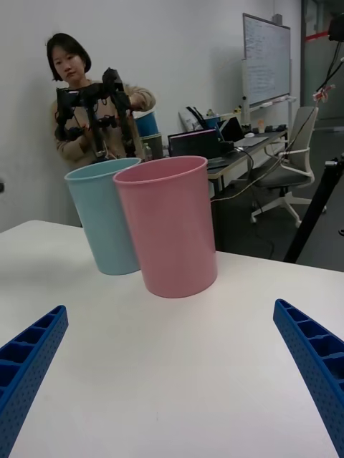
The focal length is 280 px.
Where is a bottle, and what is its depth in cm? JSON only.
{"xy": [147, 153], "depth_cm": 167.4}
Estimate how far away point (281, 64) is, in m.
3.746
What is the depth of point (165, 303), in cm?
49.4
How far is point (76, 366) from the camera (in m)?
0.397
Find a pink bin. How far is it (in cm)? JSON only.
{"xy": [168, 215], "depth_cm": 43.6}
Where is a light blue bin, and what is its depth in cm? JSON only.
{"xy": [98, 204], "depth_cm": 54.3}
